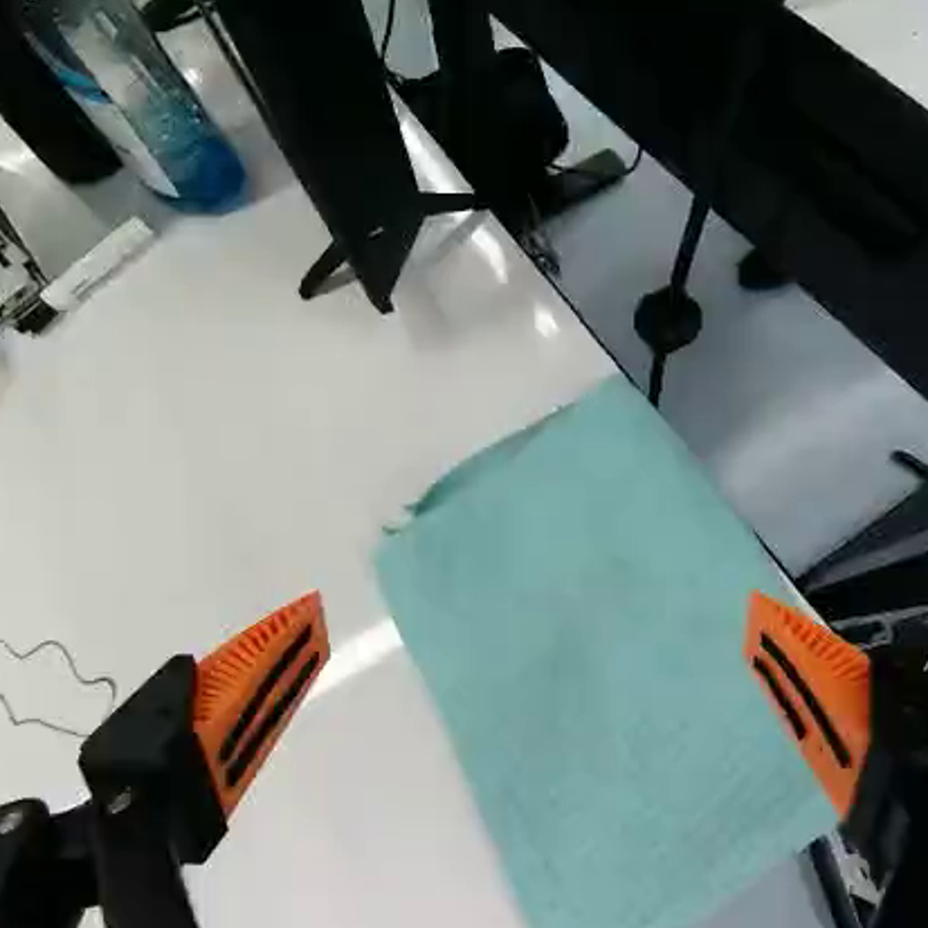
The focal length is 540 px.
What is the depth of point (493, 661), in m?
0.28
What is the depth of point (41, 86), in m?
0.37
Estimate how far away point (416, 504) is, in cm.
32.4
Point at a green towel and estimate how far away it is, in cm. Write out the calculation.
Position in the image: (569, 580)
Edge pixels: (518, 434), (722, 902)
Size in pixels = √((722 - 518)² + (902 - 434)²) = 511 px
Actual size ≈ 25.3 cm
Distance = focal length · actual size / size in pixels = 540 · 25.3 / 511 = 26.7 cm
